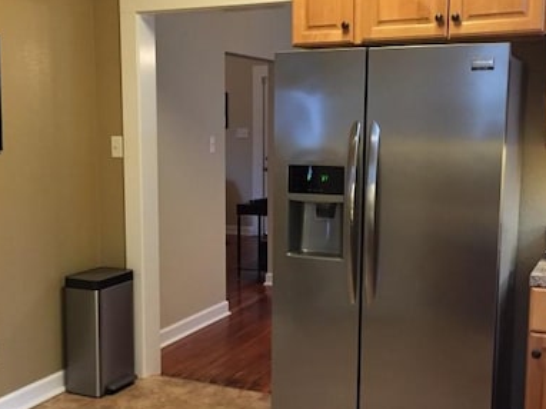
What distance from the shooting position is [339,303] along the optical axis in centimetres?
293

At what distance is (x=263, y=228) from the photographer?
308 inches

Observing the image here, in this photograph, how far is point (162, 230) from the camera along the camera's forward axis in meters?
4.74

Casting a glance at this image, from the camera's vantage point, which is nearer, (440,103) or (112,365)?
(440,103)

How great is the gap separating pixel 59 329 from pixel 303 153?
1779 millimetres

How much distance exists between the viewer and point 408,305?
9.30ft

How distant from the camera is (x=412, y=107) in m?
2.77

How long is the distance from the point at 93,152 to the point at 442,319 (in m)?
2.18

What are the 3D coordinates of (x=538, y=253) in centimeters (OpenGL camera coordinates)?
(113, -21, -329)

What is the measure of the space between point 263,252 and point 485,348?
14.3 ft

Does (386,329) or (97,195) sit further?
(97,195)

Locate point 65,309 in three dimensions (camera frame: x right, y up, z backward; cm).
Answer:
(-109, -55, -392)

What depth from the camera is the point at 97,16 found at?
4.06 m

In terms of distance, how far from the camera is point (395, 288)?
284 centimetres

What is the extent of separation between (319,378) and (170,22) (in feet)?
8.68

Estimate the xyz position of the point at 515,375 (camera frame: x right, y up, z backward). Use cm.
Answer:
(108, -76, -340)

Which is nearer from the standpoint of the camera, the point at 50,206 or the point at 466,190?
the point at 466,190

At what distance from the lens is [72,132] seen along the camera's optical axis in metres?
3.93

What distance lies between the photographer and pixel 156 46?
15.0 ft

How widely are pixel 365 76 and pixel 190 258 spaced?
2588mm

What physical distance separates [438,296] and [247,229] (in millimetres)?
6859
